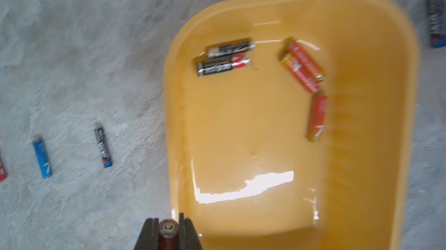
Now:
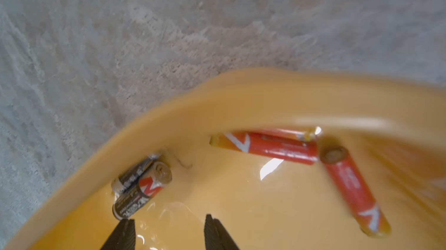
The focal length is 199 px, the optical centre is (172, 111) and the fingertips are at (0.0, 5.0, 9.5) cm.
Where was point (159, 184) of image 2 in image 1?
[245, 61]
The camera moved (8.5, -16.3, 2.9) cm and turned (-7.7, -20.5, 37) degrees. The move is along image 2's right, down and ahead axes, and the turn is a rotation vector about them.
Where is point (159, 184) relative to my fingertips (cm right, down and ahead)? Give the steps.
In image 1: (245, 61)
Lens distortion: small
Without the rotation = (245, 61) rotated by (7.7, 20.5, -37) degrees = (273, -49)
Disparity in y = -49 - 184 = -233 px
Pixels from centre = -49 - 111 = -160 px
Depth = (focal length * move down - pixels from centre * move ahead) / disparity = (199 * (-16.3) - (-160) * 2.9) / (-233) = (-3243.7 - (-464)) / (-233) = -2779.7 / (-233) = 11.9 cm
Right of the camera ≈ -0.8 cm
Down from the camera ≈ 4.1 cm
Offset = (right, down, depth) - fingertips = (-0.8, 4.1, 11.9) - (0.0, 5.0, 9.5) = (-0.8, -0.9, 2.4) cm
Between the fingers? no
